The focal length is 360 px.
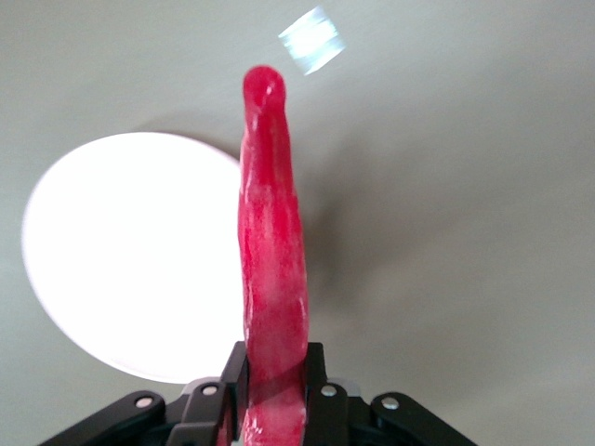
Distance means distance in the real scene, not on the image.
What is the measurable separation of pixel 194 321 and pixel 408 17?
261 mm

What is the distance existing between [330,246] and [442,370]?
0.146 metres

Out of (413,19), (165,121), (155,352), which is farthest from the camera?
(155,352)

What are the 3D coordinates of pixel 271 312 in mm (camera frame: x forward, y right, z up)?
(128, -10, -30)

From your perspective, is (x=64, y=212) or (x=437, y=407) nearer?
(x=64, y=212)

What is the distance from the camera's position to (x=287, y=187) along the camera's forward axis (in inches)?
4.82

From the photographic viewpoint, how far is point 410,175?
0.817 feet

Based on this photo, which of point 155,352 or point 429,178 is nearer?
point 429,178

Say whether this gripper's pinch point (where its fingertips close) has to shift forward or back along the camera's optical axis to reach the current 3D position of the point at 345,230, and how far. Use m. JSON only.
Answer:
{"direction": "forward", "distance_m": 0.101}

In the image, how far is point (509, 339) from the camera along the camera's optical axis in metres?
0.286

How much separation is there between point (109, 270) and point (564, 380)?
0.379 meters

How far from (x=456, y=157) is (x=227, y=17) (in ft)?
0.572

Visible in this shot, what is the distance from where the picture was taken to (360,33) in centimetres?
22.2

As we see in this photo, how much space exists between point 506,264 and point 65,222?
328mm

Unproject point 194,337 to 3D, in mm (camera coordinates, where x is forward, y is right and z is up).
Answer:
(288, -85, -89)

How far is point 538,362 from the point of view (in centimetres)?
29.1

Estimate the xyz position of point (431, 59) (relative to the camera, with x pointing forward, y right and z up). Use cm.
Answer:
(22.5, 8.3, 10.5)

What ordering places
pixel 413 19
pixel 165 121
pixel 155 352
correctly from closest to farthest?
pixel 413 19 → pixel 165 121 → pixel 155 352

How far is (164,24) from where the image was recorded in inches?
8.94

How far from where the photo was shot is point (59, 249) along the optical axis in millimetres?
270

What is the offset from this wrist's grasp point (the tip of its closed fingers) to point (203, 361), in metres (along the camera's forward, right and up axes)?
(0.124, -0.068, -0.046)

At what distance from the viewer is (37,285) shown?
0.880 ft

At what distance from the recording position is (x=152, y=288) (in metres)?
0.280

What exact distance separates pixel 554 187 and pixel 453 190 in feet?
0.224

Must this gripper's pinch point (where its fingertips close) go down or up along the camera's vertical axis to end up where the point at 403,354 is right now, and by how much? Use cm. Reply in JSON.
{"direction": "down", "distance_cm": 4.3}

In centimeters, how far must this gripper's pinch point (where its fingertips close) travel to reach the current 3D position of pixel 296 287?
5.5

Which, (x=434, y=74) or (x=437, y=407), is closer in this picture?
(x=434, y=74)
